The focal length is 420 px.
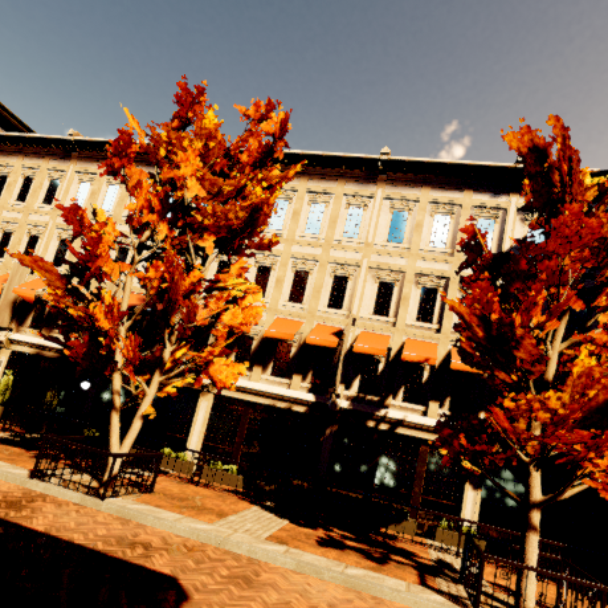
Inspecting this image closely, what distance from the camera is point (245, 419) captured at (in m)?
15.7

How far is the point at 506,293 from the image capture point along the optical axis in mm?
8975

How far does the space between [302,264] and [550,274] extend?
401 inches

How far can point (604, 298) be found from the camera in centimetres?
941

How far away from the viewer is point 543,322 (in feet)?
24.2

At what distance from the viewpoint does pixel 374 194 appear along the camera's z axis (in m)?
17.4

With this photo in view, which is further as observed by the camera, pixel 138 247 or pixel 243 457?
pixel 243 457

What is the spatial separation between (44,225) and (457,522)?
21.7 metres

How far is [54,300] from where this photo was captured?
11334 mm

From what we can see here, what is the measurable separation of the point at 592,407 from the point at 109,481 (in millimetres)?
10045

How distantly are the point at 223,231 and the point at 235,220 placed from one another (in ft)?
1.41

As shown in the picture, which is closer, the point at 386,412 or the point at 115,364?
the point at 115,364

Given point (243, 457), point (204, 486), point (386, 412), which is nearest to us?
point (204, 486)

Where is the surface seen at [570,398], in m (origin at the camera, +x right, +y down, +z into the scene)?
(4.96, 1.77, 7.63)

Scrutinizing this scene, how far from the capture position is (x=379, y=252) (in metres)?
16.6

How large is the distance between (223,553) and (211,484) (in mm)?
6554

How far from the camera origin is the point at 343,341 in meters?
15.9

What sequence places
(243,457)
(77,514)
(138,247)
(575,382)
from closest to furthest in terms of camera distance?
(575,382) < (77,514) < (138,247) < (243,457)

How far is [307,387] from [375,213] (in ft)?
24.1

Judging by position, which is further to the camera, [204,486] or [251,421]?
[251,421]

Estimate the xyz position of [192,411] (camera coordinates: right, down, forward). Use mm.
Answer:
(-4320, 4235, 16304)

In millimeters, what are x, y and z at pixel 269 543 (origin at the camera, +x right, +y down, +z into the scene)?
(-725, 5107, 8566)

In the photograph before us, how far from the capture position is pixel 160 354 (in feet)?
40.7
